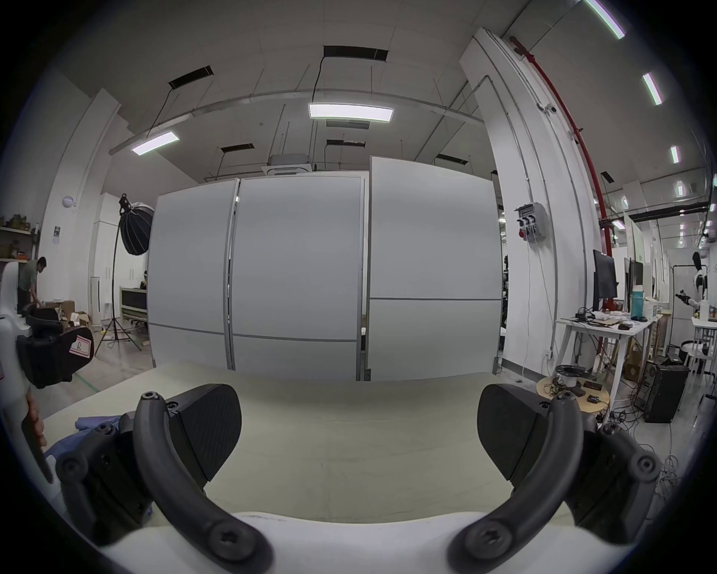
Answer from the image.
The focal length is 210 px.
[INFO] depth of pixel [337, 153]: 6.4 m.
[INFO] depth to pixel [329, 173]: 1.5 m.
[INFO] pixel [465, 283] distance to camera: 1.5 m.
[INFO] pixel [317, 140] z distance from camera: 5.6 m.
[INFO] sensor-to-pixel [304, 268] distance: 1.4 m.
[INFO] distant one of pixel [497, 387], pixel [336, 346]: Pixel [336, 346].
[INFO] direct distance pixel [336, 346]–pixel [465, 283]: 1.1 m.
